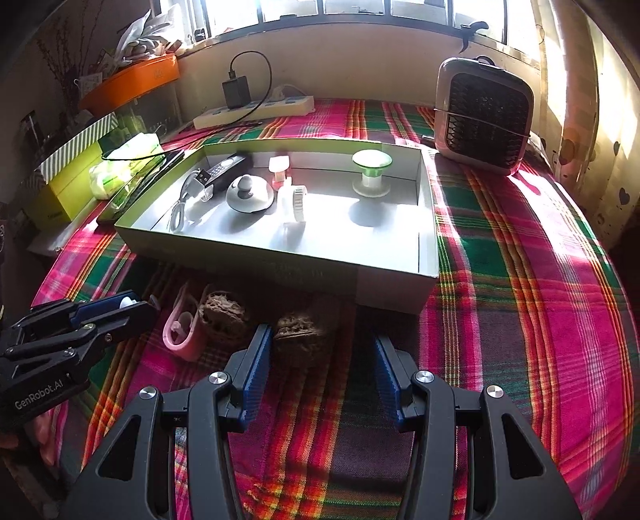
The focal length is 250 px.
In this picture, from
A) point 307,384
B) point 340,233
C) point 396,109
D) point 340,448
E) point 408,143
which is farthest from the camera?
point 396,109

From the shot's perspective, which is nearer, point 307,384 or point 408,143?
point 307,384

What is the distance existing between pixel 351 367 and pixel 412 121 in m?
0.412

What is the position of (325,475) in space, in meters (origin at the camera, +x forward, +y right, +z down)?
(0.083, 0.003, 0.094)

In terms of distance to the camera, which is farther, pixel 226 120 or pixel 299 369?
pixel 226 120

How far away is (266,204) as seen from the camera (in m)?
0.195

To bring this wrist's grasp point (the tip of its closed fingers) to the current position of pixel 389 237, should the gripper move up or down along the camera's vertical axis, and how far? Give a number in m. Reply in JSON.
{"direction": "up", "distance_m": 0.059}

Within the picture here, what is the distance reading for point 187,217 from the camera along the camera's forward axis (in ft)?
0.674

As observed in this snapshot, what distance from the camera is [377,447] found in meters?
0.090

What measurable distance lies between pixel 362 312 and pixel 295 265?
0.047m

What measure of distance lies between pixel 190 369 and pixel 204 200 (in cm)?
16.4

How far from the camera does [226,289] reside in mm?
144

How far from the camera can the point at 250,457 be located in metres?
0.089

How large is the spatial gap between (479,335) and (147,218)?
283 mm

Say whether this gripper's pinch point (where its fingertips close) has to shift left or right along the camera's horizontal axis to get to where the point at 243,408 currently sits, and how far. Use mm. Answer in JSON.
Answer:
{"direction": "left", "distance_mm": 26}

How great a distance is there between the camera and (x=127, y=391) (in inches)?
4.22

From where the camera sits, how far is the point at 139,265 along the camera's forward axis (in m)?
0.177

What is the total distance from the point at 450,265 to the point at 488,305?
39 mm

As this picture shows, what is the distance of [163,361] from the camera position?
0.122 meters

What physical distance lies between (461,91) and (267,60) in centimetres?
45.1

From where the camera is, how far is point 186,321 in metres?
0.125

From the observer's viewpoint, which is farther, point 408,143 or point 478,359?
point 408,143

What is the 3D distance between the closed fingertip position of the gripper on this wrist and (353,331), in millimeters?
18

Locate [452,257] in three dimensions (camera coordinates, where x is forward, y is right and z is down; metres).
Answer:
(0.155, 0.095, -0.008)

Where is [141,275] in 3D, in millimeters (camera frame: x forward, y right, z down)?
(169, -149, 6)

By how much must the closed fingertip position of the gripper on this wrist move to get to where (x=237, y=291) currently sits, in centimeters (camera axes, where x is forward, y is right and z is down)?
(1.7, -5.1, -2.2)

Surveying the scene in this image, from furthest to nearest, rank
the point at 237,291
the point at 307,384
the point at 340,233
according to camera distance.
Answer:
the point at 340,233 > the point at 237,291 > the point at 307,384
